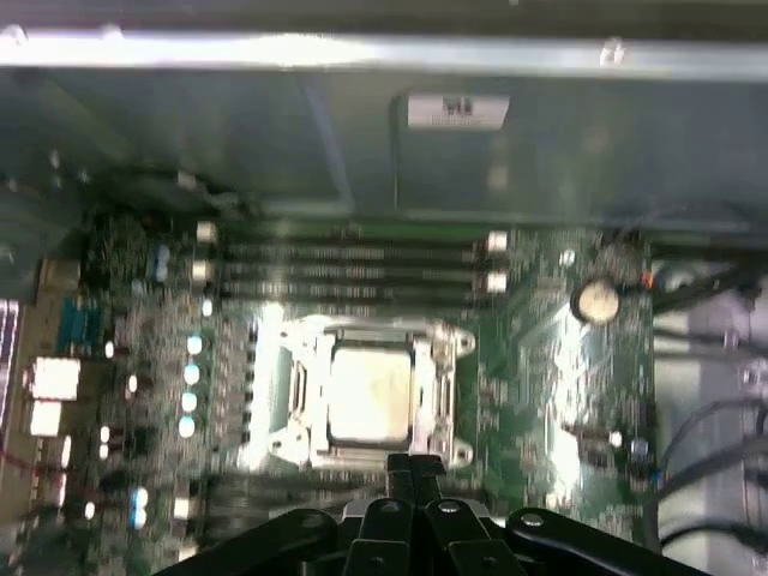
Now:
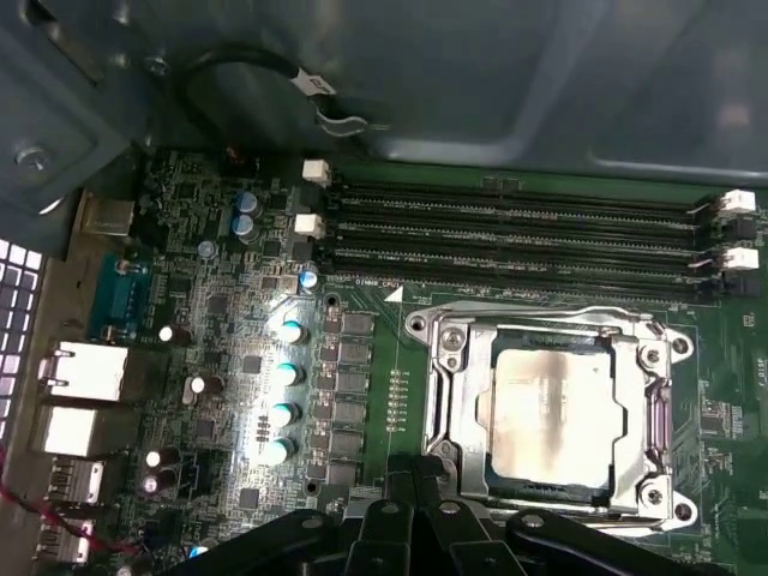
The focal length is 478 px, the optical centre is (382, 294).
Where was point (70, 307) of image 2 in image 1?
[41, 335]
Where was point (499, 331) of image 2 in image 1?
[338, 339]
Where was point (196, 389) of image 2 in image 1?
[131, 387]
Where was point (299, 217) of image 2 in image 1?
[194, 266]
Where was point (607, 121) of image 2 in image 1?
[394, 195]
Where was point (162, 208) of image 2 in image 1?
[105, 258]
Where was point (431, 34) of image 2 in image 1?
[252, 159]
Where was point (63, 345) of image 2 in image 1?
[38, 360]
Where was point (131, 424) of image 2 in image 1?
[91, 411]
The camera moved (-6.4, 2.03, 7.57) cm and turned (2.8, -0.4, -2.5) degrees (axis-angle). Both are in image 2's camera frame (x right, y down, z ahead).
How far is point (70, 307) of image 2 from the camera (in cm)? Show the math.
In image 1: (41, 335)
Lens distortion: small
Corrected for the turn = (41, 335) rotated by (-2.8, 0.4, 2.5) degrees = (42, 344)
Disparity in y = 344 - 307 = 37 px
Pixels from centre = 344 - 294 = 50 px
Depth = (focal length * move down - pixels from centre * move ahead) / disparity = (478 * 2.03 - 50 * 7.57) / 37 = (970.34 - 378.5) / 37 = 591.84 / 37 = 16.0 cm
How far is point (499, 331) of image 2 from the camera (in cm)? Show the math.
In image 1: (338, 339)
Lens distortion: small
Corrected for the turn = (338, 339) rotated by (-2.8, 0.4, 2.5) degrees = (339, 361)
Disparity in x = 339 - 499 = -160 px
Pixels from centre = 339 - 382 = -43 px
Depth = (focal length * move right - pixels from centre * move ahead) / disparity = (478 * (-6.4) - (-43) * 7.57) / (-160) = (-3059.2 - (-325.51)) / (-160) = -2733.69 / (-160) = 17.1 cm
